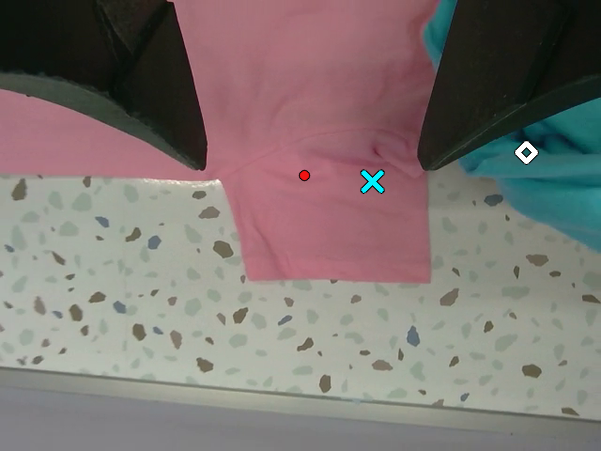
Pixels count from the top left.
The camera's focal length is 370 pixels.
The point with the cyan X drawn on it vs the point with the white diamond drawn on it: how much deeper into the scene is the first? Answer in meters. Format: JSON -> {"estimate_m": 0.187}
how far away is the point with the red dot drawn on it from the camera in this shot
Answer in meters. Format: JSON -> {"estimate_m": 0.349}
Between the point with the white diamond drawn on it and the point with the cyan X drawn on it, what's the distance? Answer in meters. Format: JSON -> {"estimate_m": 0.189}
